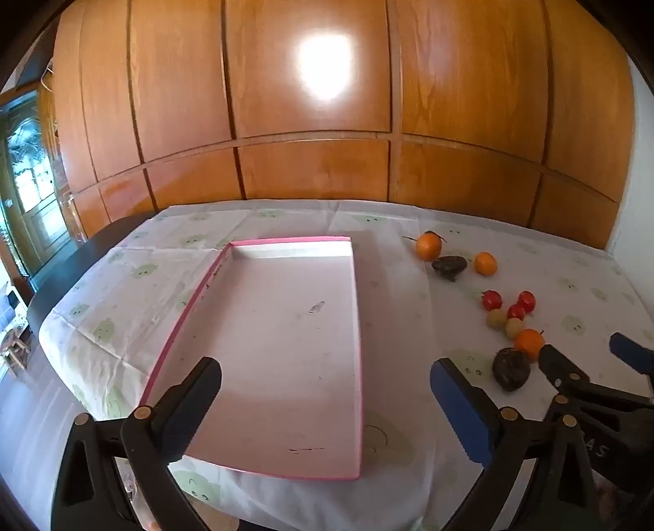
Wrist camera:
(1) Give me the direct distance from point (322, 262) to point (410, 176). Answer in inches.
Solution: Around 13 inches
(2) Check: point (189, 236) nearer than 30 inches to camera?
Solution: Yes
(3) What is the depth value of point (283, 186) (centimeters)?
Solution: Around 58 centimeters
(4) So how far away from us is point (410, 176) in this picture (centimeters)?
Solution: Around 50 centimeters
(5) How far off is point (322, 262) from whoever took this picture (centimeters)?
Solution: Around 35 centimeters
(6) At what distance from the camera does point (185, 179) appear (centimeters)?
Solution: Around 61 centimeters
